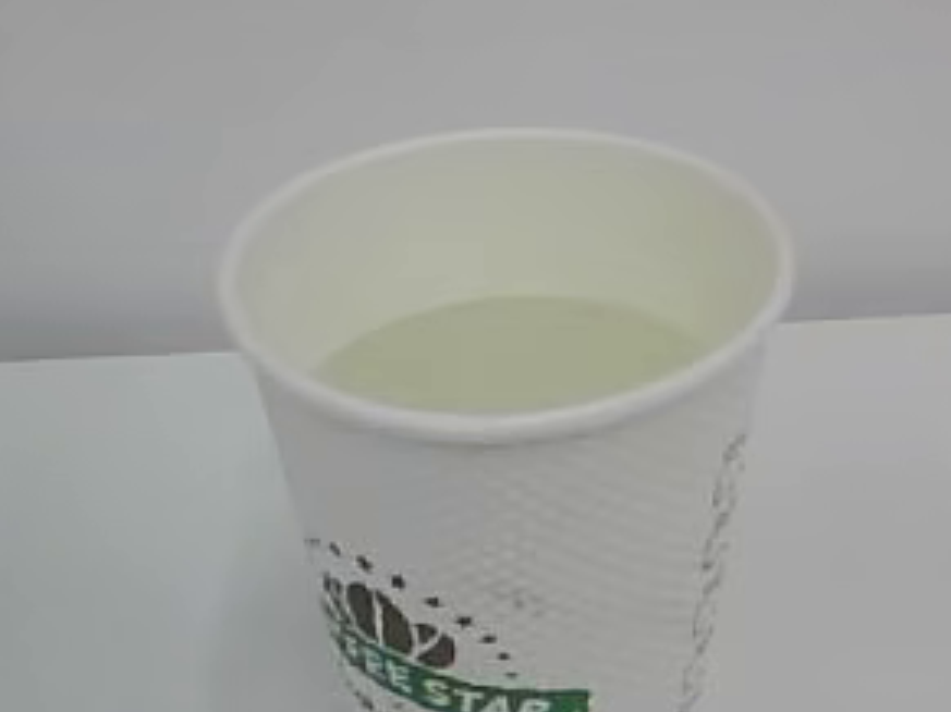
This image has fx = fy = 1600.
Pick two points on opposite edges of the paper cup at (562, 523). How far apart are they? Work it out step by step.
Real size ≈ 6.8 cm
Edges: (287, 464), (724, 558)
Size in the image = sqrt((724 - 287)^2 + (558 - 464)^2) = 447 px
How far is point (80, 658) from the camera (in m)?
0.333
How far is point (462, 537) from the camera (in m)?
0.214
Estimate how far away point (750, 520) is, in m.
0.369
